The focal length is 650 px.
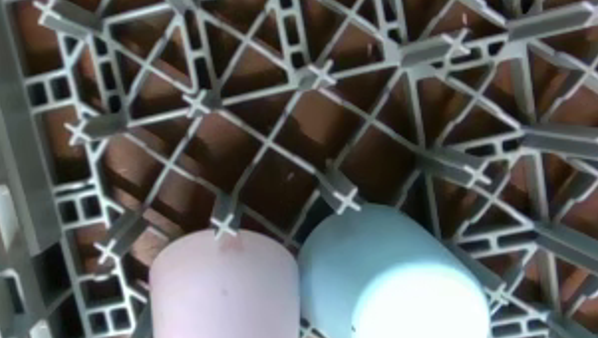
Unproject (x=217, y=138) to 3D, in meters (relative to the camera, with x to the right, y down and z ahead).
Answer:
(-0.046, -0.017, 0.359)

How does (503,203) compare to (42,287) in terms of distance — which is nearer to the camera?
(42,287)

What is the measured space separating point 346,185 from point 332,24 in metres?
0.104

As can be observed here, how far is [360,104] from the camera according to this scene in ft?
1.176

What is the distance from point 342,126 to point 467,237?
8.9 cm

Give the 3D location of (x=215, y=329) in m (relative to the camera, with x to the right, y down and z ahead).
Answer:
(-0.036, 0.068, 0.270)

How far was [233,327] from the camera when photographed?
0.890 ft

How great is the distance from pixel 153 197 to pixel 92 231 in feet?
0.140

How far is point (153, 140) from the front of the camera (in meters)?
0.353

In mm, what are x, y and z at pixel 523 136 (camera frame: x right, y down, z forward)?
(111, -15, 358)

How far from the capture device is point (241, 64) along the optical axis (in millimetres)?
351

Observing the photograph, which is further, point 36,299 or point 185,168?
point 185,168

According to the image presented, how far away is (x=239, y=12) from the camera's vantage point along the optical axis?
0.349 meters

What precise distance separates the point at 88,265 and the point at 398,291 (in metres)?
0.187

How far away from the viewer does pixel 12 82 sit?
0.328m

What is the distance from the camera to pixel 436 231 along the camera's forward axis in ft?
1.186

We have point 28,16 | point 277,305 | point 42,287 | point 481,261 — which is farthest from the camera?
point 481,261

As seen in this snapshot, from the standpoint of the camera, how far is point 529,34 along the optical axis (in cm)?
34.3

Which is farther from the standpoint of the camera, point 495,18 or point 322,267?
point 495,18

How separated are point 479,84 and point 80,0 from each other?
0.214 meters

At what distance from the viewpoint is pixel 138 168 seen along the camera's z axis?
14.15 inches

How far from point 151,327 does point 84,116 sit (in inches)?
4.78

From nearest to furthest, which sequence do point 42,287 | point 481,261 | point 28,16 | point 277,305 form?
point 277,305 < point 42,287 < point 28,16 < point 481,261
